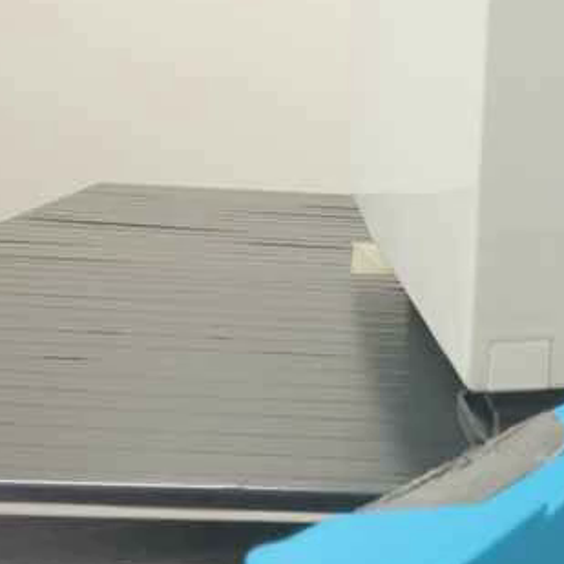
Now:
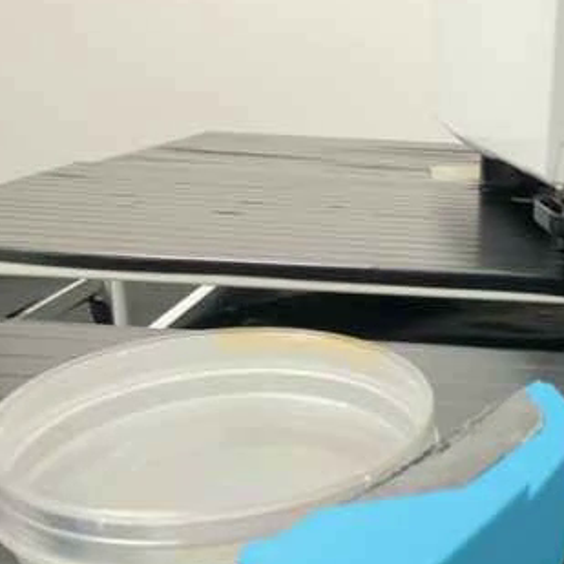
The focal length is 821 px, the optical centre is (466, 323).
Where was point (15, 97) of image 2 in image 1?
out of view
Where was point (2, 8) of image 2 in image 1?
out of view
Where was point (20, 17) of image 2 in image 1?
out of view
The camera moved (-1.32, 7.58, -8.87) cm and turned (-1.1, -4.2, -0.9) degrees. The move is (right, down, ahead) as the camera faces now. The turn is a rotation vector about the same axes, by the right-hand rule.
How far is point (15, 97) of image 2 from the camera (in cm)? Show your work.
Same point in image 1: out of view, so can't triangulate
Estimated depth ≈ 91.5 cm
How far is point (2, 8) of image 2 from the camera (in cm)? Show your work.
Same point in image 1: out of view, so can't triangulate
Estimated depth ≈ 88.1 cm
